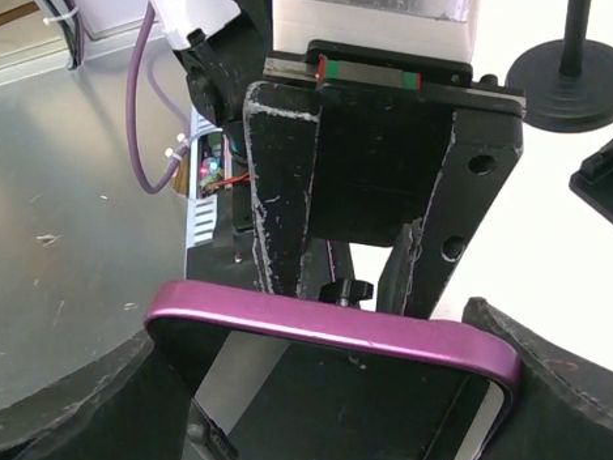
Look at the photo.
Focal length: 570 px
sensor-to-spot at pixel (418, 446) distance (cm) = 10.9
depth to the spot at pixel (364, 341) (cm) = 9.4
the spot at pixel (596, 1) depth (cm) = 56.4
